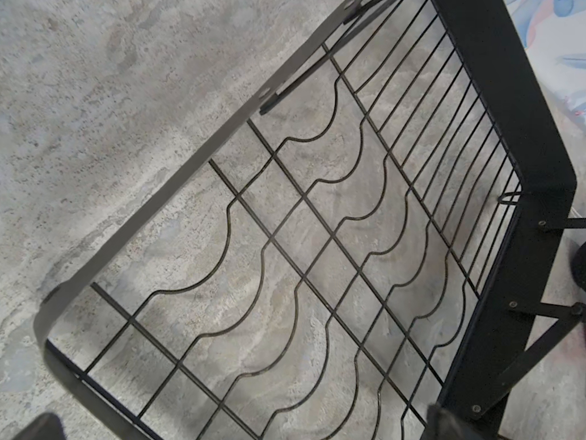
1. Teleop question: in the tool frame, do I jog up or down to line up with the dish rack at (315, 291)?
down
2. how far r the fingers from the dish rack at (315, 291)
about 18.9 cm
